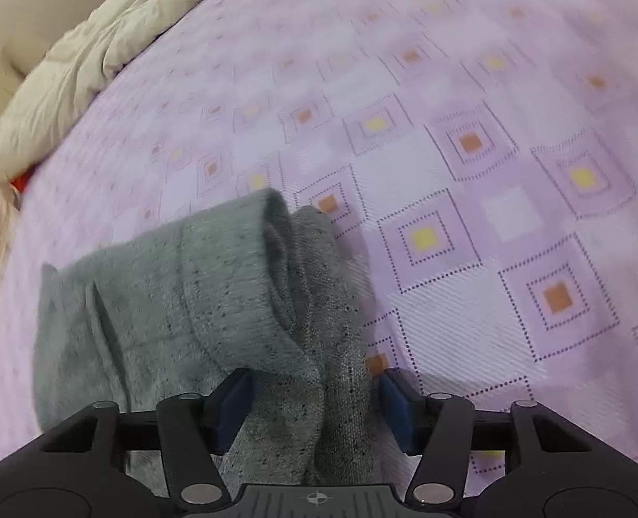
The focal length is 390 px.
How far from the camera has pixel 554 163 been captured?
16.8cm

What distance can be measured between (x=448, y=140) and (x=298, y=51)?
21.4cm

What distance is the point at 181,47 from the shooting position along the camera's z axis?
22.00 inches

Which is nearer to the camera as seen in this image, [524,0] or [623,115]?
[623,115]

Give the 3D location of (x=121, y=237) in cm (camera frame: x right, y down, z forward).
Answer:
(-20.3, -2.4, 36.9)

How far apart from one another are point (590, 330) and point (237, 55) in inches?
17.58

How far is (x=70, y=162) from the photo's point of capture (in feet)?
2.14

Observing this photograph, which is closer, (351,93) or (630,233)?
(630,233)

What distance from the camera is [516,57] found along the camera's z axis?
20.5 cm

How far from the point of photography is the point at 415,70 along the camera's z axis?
25.0 cm

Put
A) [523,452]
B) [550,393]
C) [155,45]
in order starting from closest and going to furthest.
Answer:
[523,452]
[550,393]
[155,45]

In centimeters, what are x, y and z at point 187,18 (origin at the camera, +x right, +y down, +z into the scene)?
(-25.2, -47.4, 63.0)

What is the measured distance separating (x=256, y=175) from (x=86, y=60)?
0.82 m

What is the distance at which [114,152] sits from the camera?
501 mm

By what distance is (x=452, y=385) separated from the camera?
0.15 meters

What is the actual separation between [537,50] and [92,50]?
3.165ft

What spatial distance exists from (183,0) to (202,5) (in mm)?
60

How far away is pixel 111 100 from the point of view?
66.7 cm

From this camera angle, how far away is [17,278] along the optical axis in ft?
1.91

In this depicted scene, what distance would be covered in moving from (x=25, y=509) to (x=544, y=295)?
18.0cm

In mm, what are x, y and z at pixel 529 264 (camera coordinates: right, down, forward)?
(92, 1, 154)

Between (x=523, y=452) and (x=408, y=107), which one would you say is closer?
(x=523, y=452)

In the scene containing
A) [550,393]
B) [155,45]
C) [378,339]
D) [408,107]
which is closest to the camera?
[550,393]
